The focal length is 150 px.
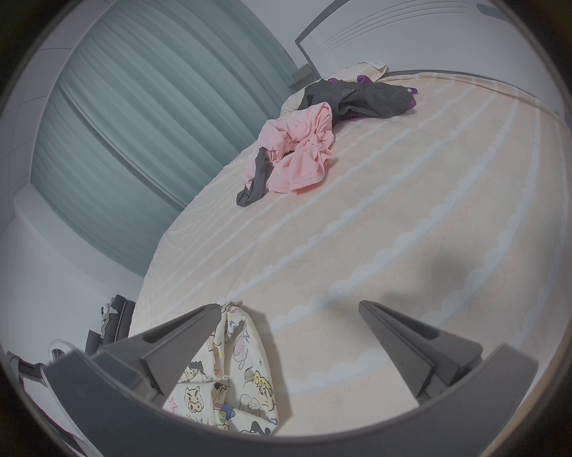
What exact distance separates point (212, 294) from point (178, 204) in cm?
157.5

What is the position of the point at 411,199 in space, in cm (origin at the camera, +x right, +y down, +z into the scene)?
(15.6, -3.6, 15.7)

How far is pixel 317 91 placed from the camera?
0.357m

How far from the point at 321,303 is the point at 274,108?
5.318 ft

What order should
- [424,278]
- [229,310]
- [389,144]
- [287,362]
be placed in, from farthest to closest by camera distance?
[389,144] → [229,310] → [287,362] → [424,278]

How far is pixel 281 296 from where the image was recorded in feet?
0.633

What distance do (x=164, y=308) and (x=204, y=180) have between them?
51.48 inches

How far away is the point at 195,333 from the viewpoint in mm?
64

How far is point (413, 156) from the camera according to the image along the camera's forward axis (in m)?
0.184

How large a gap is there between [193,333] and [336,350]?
0.129 m

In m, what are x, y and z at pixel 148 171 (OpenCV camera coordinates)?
(-1.340, -0.559, 1.141)

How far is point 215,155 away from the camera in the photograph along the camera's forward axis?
4.227ft

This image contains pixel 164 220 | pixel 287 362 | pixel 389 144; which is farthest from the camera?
pixel 164 220

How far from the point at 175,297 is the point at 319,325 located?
444 mm

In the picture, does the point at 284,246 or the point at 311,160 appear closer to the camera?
the point at 284,246

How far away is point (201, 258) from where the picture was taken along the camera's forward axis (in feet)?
1.320

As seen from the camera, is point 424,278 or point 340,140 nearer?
point 424,278

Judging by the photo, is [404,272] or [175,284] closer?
[404,272]

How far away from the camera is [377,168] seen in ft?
0.716

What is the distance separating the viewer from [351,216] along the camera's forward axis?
0.199 metres

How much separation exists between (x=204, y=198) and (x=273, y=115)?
3.394 ft

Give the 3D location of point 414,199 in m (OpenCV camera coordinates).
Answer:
(0.159, -0.036, 0.154)

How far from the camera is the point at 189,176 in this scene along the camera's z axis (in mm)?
1321
